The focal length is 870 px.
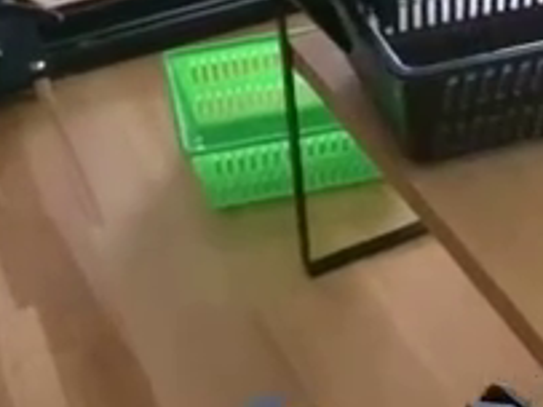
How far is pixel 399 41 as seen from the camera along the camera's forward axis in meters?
0.410

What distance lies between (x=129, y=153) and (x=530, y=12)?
29.6cm

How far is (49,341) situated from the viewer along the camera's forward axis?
0.483m

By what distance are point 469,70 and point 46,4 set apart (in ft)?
1.701

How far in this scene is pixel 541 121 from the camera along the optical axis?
0.340m

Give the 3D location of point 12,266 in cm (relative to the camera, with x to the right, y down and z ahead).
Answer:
(-15.7, 3.9, 53.2)

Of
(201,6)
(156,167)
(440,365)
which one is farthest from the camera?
(201,6)

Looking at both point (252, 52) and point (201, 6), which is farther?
point (201, 6)

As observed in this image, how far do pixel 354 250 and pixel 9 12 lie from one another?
34.1cm

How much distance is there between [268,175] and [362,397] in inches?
6.39

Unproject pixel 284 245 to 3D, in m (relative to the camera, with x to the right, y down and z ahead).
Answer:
(0.009, 0.026, 0.531)

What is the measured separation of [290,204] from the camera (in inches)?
22.02

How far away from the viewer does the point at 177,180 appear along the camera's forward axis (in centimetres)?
58.4

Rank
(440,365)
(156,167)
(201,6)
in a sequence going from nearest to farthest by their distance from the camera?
(440,365) < (156,167) < (201,6)

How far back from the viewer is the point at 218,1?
0.737 metres

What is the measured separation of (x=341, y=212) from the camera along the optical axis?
1.805 ft

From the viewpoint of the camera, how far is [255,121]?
2.046 ft

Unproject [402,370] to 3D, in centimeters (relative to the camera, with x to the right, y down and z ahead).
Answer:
(7.0, 8.9, 45.5)

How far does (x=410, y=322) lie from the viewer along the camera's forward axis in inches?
18.85

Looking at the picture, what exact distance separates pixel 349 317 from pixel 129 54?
32.4 cm

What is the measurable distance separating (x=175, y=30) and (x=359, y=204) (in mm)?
251

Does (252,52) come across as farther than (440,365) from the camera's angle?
Yes
